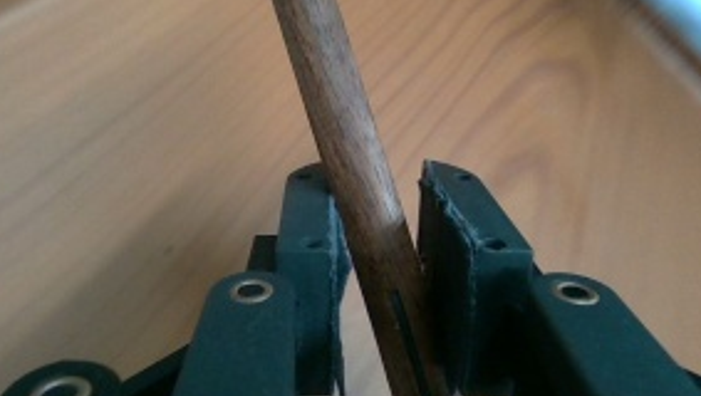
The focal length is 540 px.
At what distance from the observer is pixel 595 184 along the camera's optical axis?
209 mm

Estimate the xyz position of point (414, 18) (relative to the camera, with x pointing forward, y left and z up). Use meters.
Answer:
(0.194, -0.023, 0.065)

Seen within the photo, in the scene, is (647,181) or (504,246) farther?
(647,181)

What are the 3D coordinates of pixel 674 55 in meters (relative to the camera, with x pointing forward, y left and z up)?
(0.300, -0.180, 0.080)

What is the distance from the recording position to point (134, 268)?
0.354 feet

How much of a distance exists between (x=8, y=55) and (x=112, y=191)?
3.7 cm

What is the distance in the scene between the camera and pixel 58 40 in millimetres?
118

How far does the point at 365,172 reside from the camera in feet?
0.27

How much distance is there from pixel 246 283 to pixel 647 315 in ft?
0.56

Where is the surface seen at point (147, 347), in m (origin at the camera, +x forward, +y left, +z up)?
(0.103, 0.039, -0.029)

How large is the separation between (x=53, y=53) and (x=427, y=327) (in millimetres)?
100

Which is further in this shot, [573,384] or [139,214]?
[139,214]

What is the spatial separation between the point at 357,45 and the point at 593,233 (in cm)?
10.6

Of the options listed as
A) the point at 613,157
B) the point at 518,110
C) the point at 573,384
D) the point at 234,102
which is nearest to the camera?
the point at 573,384

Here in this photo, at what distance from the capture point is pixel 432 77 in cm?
18.4

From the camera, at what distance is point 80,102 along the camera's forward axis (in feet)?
0.38

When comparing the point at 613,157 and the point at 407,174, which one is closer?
the point at 407,174

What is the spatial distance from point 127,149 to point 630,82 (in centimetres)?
24.0

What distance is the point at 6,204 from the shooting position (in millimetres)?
100

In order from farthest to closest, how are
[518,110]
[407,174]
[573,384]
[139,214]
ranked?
[518,110], [407,174], [139,214], [573,384]

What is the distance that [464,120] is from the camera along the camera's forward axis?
0.603ft

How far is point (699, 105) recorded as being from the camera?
294mm

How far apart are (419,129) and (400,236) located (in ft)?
0.29
